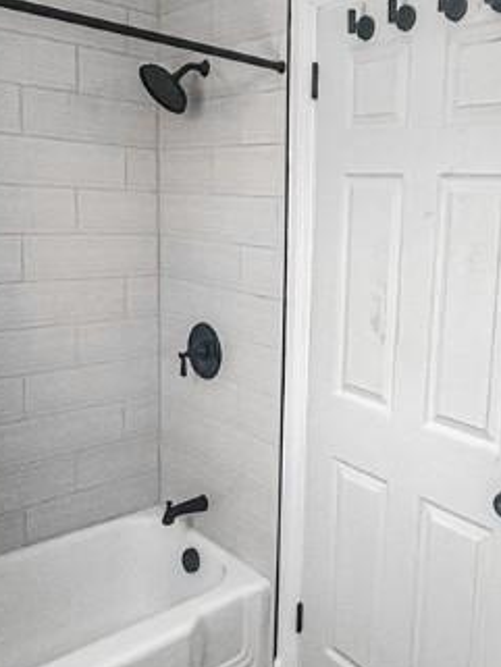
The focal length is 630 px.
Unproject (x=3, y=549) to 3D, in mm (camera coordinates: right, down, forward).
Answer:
(-762, 689, 2310)

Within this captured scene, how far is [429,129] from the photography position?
4.61 feet

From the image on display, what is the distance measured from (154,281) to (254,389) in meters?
0.64

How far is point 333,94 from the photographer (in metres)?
1.65

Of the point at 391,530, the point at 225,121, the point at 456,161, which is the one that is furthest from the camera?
the point at 225,121

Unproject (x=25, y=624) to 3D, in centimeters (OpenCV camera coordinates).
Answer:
(-70, 95, 234)

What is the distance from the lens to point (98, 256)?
90.8 inches

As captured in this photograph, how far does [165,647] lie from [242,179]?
1.37m

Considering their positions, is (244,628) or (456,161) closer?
(456,161)

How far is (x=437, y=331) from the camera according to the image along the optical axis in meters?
1.47

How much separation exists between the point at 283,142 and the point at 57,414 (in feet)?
3.95

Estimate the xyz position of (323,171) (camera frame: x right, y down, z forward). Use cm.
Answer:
(21, -45, 171)

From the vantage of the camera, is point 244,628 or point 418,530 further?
point 244,628

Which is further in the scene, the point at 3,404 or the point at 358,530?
the point at 3,404

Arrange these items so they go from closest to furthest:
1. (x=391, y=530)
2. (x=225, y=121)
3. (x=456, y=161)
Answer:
(x=456, y=161), (x=391, y=530), (x=225, y=121)

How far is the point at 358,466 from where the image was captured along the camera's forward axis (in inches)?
68.5

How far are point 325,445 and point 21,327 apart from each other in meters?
1.05

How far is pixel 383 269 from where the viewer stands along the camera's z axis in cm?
158

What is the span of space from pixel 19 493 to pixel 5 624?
419mm

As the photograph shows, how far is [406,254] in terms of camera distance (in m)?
1.51

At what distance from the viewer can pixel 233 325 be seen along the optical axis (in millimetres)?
2111

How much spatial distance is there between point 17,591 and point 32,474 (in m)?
0.38

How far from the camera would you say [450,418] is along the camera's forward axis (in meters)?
1.47
